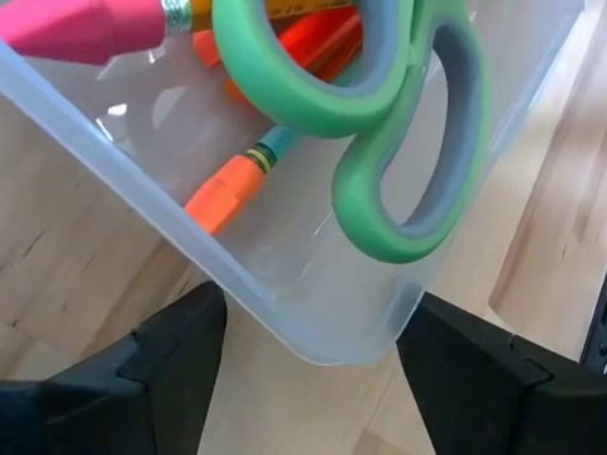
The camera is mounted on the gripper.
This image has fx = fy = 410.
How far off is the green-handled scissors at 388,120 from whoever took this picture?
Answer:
The green-handled scissors at 388,120 sits about 7.2 centimetres away.
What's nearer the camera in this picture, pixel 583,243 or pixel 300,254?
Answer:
That's pixel 300,254.
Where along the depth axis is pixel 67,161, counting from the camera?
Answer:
Around 8.5 centimetres.
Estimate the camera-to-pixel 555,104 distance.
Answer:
It's roughly 20.5 centimetres from the lens.
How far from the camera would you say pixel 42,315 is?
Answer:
About 8.4 centimetres from the camera.
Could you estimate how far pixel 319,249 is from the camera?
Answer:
Roughly 12.4 centimetres from the viewpoint.
